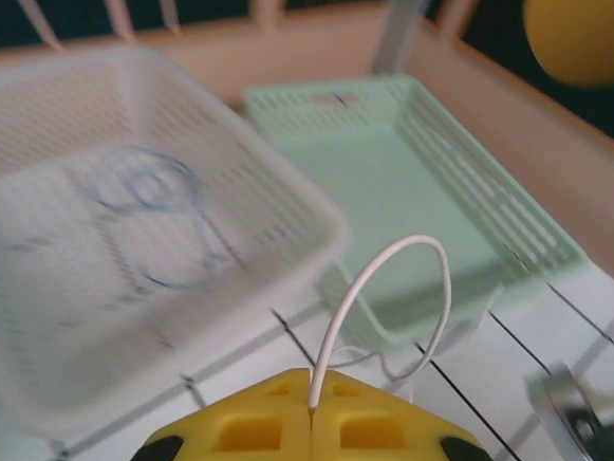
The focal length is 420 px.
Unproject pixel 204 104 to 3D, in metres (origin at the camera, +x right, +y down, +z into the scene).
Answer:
(-0.103, -0.127, 0.423)

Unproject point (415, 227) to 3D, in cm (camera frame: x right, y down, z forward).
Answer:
(13.2, -0.3, 50.7)

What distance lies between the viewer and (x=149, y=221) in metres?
0.44

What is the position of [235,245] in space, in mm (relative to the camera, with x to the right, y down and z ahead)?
(-75, 16, 436)

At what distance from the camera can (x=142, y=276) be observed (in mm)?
395

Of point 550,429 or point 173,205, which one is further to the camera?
point 173,205

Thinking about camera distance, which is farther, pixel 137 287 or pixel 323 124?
pixel 323 124

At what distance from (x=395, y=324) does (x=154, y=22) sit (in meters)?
0.42

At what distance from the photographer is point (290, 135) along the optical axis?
553mm

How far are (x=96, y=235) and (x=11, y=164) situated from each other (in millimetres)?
121

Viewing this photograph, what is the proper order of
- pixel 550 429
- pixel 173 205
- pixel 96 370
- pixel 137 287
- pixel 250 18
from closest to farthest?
pixel 550 429
pixel 96 370
pixel 137 287
pixel 173 205
pixel 250 18

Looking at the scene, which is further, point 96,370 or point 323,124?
point 323,124

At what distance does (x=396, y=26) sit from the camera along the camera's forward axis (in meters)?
0.69

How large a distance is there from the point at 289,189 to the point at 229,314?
0.14 m

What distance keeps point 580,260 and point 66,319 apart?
485 millimetres

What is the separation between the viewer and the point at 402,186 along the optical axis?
1.807 feet

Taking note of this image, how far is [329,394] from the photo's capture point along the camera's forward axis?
0.08 meters

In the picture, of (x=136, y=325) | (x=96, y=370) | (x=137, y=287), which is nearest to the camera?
(x=96, y=370)

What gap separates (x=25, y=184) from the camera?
43.6 centimetres

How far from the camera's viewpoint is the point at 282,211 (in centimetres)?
39.2

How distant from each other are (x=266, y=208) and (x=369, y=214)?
0.498ft

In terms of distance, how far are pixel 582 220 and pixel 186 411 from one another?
56.4cm

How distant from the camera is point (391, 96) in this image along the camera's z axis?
1.918ft
